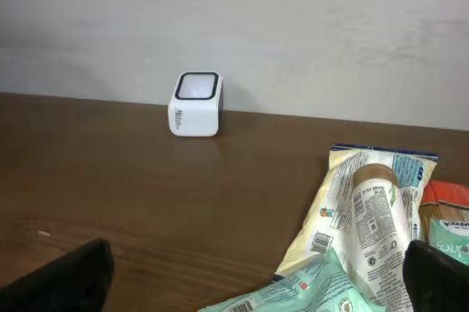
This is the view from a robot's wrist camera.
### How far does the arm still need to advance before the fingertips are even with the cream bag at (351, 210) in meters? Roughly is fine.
about 0.17 metres

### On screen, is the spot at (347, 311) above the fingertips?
no

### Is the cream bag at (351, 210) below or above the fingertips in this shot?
above

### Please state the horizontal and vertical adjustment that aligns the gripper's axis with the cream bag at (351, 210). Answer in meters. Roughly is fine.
0.09 metres right and 0.11 metres down

